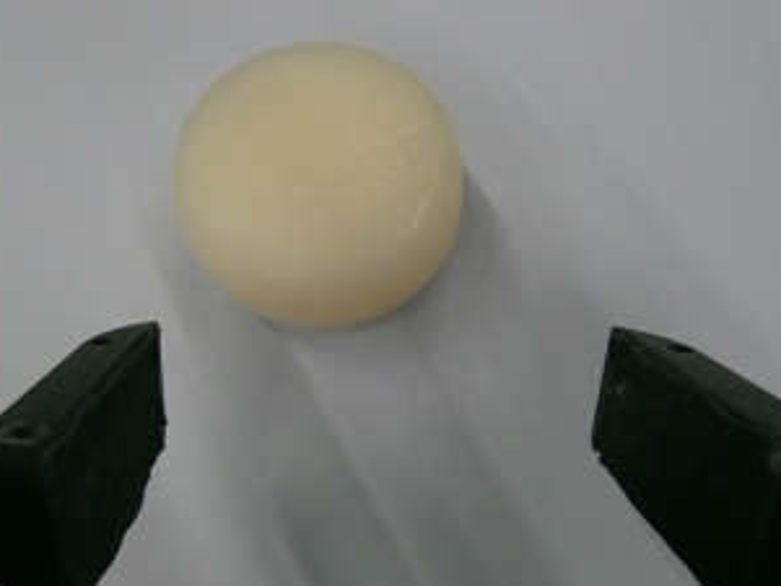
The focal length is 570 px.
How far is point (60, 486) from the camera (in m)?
0.064
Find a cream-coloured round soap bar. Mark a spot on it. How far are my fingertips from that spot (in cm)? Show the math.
Where the fingertips would meet: pixel (367, 354), depth ≈ 11.2 cm
Cream-coloured round soap bar: pixel (317, 162), depth ≈ 12.0 cm
Forward = object depth - fingertip depth = 12.0 - 11.2 = 0.8 cm
Right of the fingertips ≈ -1.0 cm
Down from the fingertips ≈ -4.0 cm
Distance = sqrt(forward^2 + right^2 + down^2) = sqrt(0.8^2 + (-1.0)^2 + (-4.0)^2) = 4.2 cm
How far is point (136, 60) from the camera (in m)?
0.172
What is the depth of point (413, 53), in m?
0.166
